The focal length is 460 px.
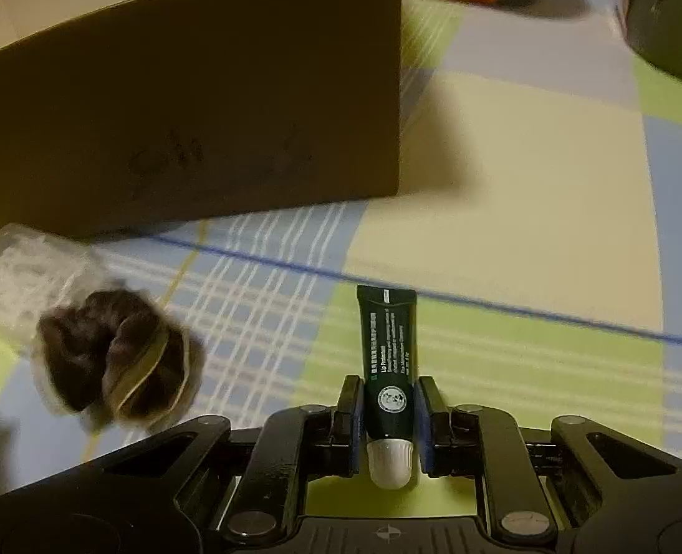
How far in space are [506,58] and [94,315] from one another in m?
0.303

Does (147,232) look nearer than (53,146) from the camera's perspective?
No

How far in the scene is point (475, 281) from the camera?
0.194 meters

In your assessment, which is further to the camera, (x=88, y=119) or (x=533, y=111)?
(x=533, y=111)

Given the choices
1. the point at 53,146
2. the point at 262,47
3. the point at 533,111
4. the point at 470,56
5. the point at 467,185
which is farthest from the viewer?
the point at 470,56

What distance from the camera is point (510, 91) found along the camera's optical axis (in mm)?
269

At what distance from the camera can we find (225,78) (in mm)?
163

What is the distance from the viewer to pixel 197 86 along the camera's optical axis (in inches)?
6.49

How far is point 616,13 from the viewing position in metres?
0.344

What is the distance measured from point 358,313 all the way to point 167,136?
0.367ft

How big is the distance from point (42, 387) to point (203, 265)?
0.334 feet

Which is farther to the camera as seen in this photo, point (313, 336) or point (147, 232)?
point (147, 232)

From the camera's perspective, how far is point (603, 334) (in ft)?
0.565

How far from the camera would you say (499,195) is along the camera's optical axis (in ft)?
0.722

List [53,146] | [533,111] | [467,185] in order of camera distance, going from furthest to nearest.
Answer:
[533,111] → [467,185] → [53,146]

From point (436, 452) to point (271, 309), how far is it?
0.120m

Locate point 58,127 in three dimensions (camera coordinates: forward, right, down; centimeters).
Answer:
(17.0, -12.6, -6.4)

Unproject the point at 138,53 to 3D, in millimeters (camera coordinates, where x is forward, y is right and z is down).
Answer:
(149, -78, -83)

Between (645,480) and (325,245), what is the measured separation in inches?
6.80

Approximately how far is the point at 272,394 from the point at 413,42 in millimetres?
270

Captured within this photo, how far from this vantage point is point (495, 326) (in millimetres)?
181

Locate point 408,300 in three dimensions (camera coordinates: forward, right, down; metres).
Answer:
(0.184, 0.027, 0.009)

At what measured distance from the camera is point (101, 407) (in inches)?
6.98
